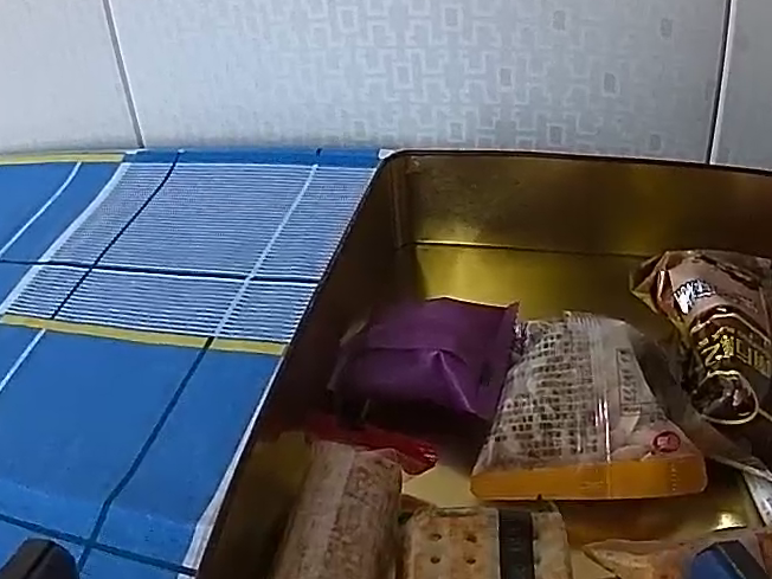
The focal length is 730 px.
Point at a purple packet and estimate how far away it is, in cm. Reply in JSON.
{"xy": [442, 351], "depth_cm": 24.6}
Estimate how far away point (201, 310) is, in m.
0.333
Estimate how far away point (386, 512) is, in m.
0.206
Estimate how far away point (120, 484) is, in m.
0.256
